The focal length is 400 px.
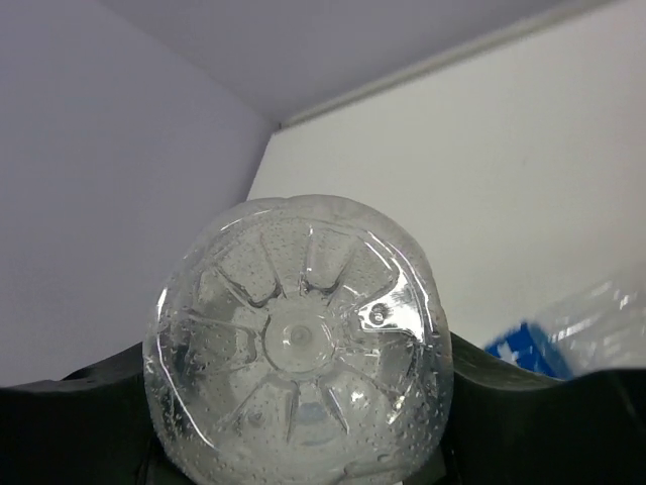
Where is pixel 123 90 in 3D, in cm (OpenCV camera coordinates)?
(-39.6, -30.4, 77.7)

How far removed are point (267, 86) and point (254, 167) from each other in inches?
7.49

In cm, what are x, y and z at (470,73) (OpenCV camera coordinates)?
(20.1, -23.7, 54.7)

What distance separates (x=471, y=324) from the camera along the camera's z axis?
40.4 centimetres

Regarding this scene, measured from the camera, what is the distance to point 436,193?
19.94 inches

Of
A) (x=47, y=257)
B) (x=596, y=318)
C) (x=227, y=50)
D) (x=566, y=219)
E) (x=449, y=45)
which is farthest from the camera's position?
(x=227, y=50)

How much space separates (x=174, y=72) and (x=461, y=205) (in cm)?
68.0

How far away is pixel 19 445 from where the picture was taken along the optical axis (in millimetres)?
47

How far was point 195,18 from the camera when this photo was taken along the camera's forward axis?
79.7 centimetres

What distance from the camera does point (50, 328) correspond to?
72.1 cm

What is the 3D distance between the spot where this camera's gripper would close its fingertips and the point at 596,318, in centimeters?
29.1

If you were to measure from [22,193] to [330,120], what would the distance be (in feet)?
1.870

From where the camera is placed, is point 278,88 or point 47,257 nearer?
point 47,257

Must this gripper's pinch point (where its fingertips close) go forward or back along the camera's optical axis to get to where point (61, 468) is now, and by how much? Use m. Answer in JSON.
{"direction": "back", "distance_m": 0.095}

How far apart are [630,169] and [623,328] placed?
144mm

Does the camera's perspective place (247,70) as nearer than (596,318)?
No

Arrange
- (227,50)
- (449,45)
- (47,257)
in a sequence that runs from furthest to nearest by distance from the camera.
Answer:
1. (227,50)
2. (47,257)
3. (449,45)

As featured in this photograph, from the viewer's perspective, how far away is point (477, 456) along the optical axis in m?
0.062

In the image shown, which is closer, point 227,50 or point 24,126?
point 24,126

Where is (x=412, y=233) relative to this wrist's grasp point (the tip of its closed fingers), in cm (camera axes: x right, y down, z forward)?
(11.7, -3.4, 36.1)

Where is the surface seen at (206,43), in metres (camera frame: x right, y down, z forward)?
(-0.258, -0.438, 0.861)

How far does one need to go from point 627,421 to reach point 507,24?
0.652 metres

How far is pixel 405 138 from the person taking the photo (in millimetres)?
595

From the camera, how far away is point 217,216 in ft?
2.976

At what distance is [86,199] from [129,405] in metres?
0.808

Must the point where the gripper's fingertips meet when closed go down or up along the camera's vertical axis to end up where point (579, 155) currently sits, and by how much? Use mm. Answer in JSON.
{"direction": "up", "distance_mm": 108}

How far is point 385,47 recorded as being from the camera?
70.5 cm
